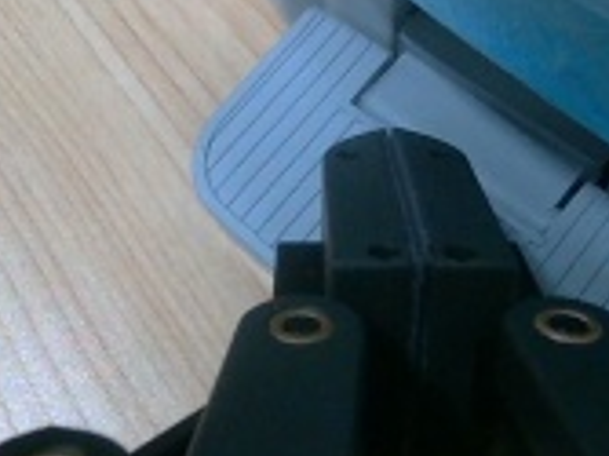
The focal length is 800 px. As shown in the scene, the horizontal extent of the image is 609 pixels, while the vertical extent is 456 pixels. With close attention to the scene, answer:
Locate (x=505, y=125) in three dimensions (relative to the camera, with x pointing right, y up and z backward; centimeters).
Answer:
(2.9, 1.5, -11.3)

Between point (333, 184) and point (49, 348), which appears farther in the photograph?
point (49, 348)

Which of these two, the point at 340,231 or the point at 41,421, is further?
the point at 41,421

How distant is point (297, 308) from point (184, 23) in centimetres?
8.7

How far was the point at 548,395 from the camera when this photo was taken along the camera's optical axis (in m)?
0.065

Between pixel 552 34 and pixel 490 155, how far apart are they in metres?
0.025

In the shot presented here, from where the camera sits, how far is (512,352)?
7.2 cm

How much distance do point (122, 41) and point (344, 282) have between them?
89 mm

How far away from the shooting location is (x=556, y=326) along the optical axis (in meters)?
0.075

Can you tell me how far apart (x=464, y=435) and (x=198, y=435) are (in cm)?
3.2

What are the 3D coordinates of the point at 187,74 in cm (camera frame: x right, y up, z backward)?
(-2.1, 2.8, -14.2)

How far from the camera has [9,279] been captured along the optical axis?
0.420 feet

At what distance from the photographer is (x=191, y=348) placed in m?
0.121

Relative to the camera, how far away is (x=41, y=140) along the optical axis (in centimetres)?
13.8

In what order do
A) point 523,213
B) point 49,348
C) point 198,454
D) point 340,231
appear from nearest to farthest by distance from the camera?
point 198,454 → point 340,231 → point 523,213 → point 49,348

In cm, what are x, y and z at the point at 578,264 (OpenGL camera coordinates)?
(3.3, -0.4, -9.7)

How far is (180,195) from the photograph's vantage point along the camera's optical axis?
5.20 inches

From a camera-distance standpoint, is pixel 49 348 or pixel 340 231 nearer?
pixel 340 231

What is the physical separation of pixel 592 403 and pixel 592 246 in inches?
1.58

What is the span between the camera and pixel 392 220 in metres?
0.081

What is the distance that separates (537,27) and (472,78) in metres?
0.032

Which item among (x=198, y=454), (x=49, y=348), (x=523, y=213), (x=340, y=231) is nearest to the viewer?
(x=198, y=454)

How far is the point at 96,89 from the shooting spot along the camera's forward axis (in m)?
0.142
